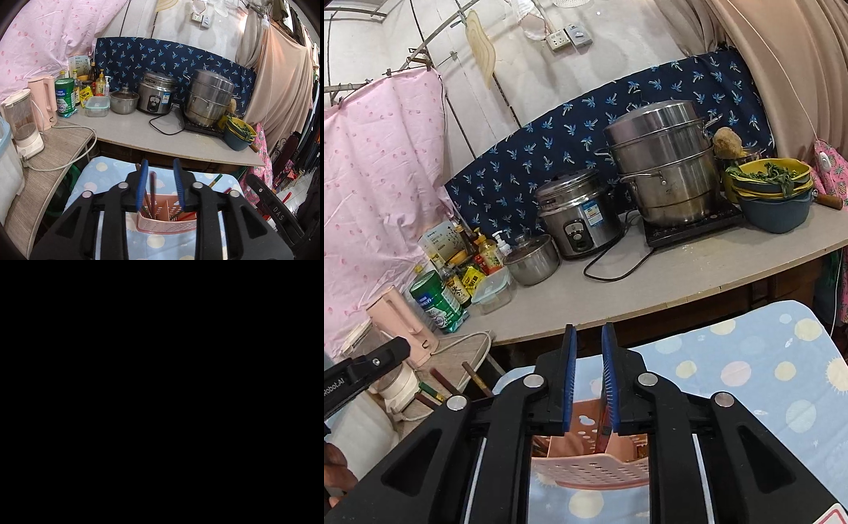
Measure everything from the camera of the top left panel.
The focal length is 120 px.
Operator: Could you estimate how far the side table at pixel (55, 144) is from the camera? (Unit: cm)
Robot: 35.5 centimetres
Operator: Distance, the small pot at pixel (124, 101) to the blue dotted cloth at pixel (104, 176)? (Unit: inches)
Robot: 17.6 inches
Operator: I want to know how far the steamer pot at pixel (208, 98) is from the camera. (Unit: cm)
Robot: 62.6 centimetres
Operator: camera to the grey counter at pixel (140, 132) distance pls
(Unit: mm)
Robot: 613 millimetres
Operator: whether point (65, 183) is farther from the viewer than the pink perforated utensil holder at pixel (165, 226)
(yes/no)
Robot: yes
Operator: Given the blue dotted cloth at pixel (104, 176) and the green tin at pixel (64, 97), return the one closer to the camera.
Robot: the blue dotted cloth
